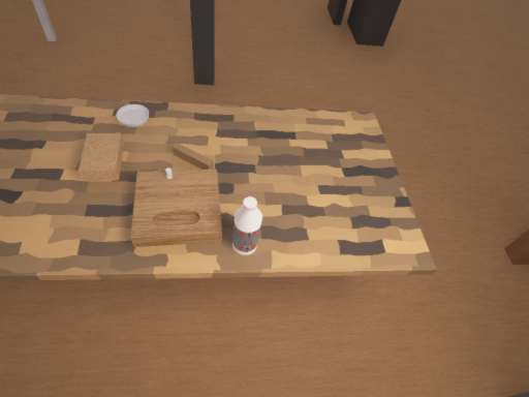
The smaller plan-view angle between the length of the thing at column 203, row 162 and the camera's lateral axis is 29°.
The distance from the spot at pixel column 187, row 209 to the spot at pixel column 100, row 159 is 29.6 centimeters.
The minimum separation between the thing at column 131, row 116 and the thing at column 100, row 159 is 7.1 centimeters.
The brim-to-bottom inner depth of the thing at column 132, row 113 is 1.6 centimeters.
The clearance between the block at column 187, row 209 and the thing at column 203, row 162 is 2.6 centimeters.
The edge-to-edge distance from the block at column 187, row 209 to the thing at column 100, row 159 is 5.7 centimeters.
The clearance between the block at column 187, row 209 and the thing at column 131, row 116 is 22.7 centimeters.
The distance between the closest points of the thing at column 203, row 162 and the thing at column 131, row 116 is 15.7 centimeters.
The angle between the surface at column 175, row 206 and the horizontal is 1°.
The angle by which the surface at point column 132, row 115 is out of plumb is 89°.
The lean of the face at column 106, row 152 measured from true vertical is 90°.
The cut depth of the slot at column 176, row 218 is 1.6 centimeters.
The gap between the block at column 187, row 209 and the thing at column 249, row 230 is 2.8 centimeters.
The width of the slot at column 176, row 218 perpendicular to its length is 4.1 centimeters.
